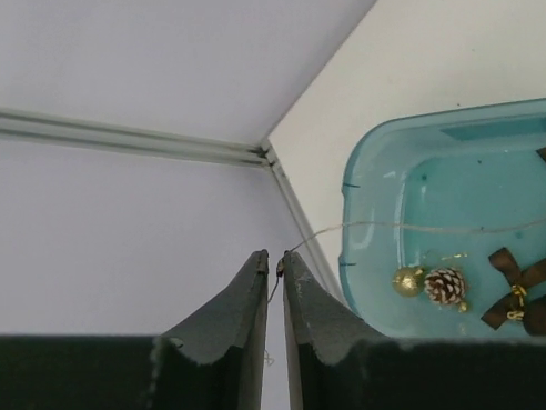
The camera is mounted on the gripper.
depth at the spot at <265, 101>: 73.6 centimeters.
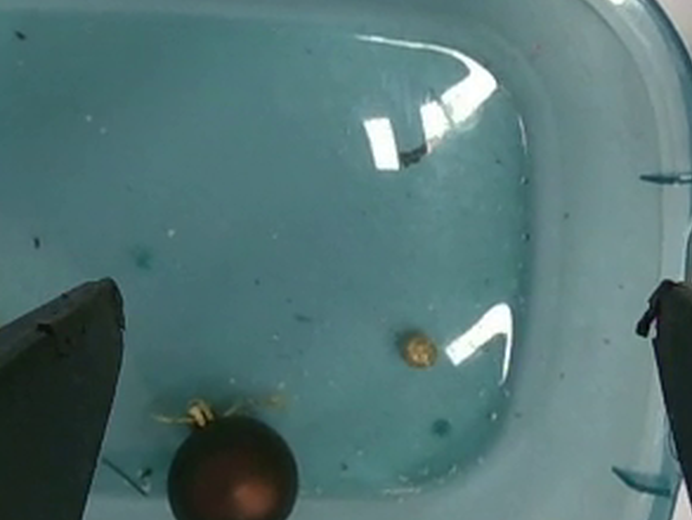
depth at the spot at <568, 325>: 36.9 centimeters.
